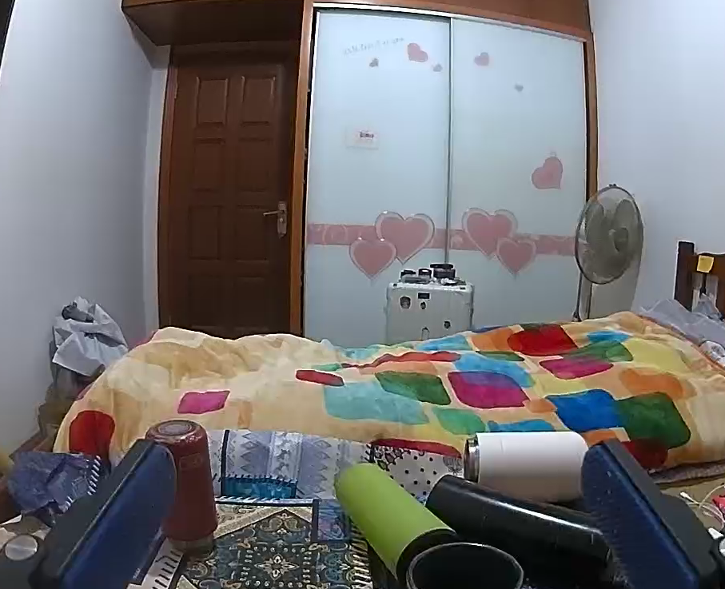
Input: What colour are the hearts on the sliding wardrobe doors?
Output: Pink
Input: Please report the distance between the lens and the white bottle at <527, 464>. I need it in m. Just the number.
Output: 0.48
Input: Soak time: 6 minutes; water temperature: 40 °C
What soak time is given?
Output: 6 minutes
Input: Distance to point <257, 49> exceeds distance to point <444, 192> by how much in m? Just the number.
Output: 0.41
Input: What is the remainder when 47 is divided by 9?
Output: The remainder is 2.
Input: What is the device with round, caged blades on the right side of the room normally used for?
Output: It is a fan, used to move air and keep people cool.
Input: Point <707, 153> farther than the spot at <519, 528> by in m? Just the number.
Output: 1.08
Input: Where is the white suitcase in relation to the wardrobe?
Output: The white suitcase is in front of the wardrobe's sliding doors.
Input: Need the farther of the colourful quilt at <419, 388> and the green bottle at <391, 516> from the camera.
Output: colourful quilt
